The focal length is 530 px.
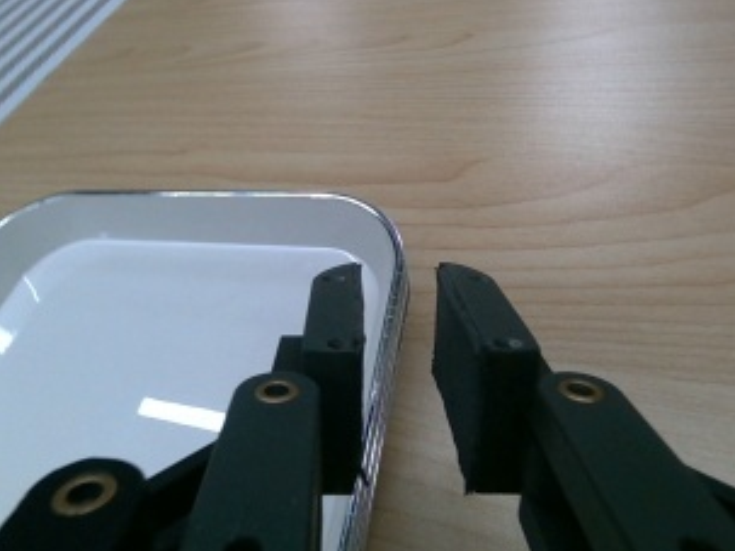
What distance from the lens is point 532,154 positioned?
205 mm

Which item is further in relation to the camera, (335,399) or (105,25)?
(105,25)

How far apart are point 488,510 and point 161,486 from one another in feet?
0.30

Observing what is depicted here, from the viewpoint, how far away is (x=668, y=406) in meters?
0.14

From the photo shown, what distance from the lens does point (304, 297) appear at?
6.94 inches

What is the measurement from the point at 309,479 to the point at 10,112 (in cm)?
34.2

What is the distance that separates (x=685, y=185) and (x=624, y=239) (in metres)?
0.03

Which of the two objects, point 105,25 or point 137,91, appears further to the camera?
point 105,25

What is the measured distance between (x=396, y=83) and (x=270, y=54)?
84mm

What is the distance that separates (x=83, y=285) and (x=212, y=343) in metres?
0.07

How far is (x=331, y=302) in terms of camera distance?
0.285 ft

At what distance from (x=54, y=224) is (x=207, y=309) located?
0.08m

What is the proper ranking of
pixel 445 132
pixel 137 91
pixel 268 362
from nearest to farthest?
pixel 268 362
pixel 445 132
pixel 137 91

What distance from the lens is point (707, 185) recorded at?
18.0 centimetres

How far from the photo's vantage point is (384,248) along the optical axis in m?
0.16

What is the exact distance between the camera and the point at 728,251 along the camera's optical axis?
0.535 feet

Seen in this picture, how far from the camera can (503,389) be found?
73 mm

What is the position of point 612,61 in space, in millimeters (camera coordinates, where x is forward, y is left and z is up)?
(231, -107, 93)

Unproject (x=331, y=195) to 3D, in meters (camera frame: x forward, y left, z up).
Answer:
(0.169, 0.012, 0.026)

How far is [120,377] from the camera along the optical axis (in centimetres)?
16.9

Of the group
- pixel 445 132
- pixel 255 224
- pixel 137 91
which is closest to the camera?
pixel 255 224

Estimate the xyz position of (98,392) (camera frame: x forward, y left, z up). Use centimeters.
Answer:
(16.7, 8.7, -3.8)

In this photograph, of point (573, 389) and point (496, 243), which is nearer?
point (573, 389)
